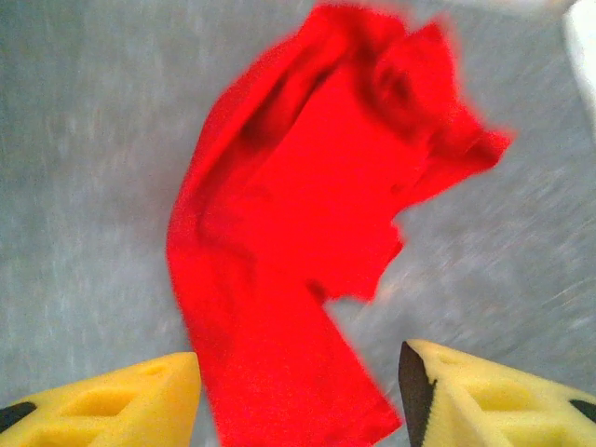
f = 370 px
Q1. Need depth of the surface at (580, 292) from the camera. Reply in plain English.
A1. The camera is 360 mm from the surface at (580, 292).

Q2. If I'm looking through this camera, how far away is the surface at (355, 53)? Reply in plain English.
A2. Estimated at 290 mm.

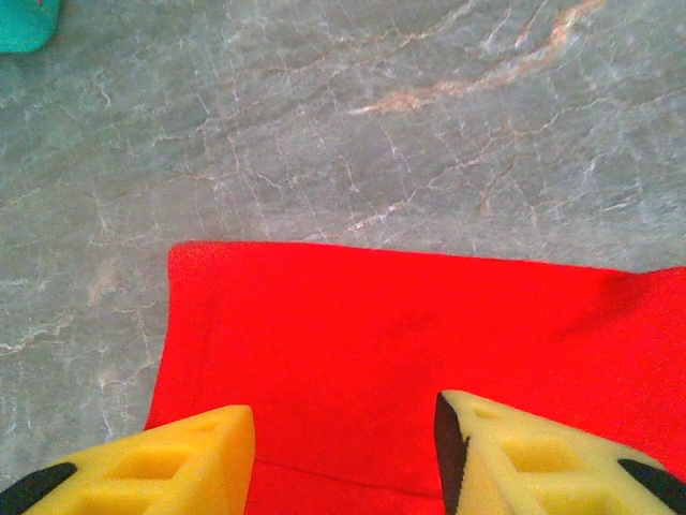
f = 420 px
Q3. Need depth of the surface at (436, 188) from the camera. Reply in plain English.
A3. The camera is 182 mm from the surface at (436, 188).

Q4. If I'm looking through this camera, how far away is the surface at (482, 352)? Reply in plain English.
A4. Estimated at 162 mm.

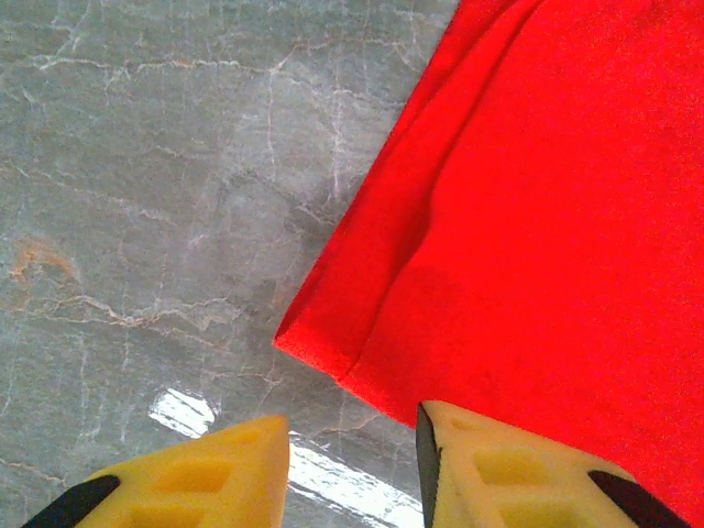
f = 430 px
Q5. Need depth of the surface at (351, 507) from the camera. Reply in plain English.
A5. The camera is 135 mm from the surface at (351, 507).

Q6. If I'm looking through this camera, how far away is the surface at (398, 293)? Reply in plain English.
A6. Estimated at 123 mm.

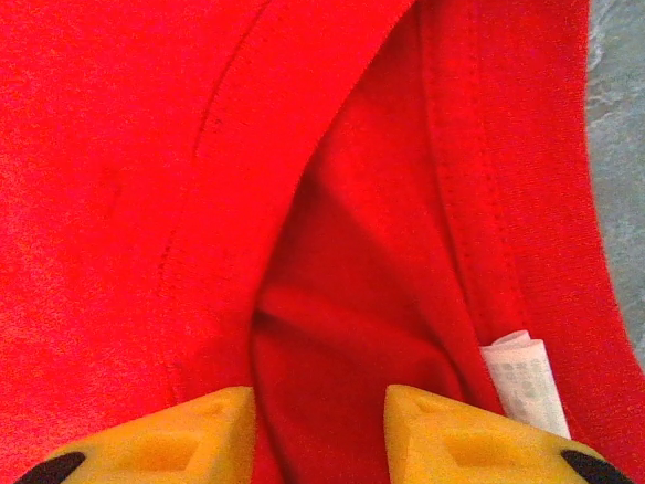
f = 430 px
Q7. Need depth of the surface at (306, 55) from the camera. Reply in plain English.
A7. The camera is 86 mm from the surface at (306, 55).

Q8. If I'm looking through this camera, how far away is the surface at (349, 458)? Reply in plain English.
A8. Estimated at 100 mm.

